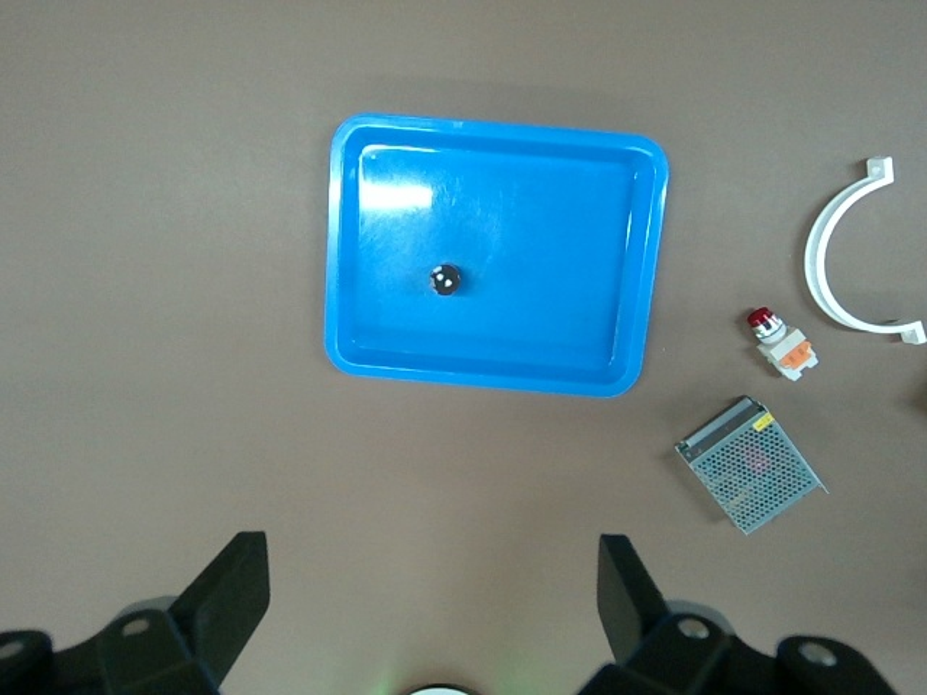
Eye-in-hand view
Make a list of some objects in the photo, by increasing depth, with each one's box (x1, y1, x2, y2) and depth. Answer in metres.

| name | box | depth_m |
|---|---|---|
| small black ball | [430, 264, 462, 295] | 0.552 |
| white curved handle | [805, 156, 927, 345] | 0.554 |
| red and white switch | [747, 307, 818, 381] | 0.581 |
| blue plastic tray | [324, 114, 668, 397] | 0.596 |
| metal power supply | [675, 397, 827, 534] | 0.599 |

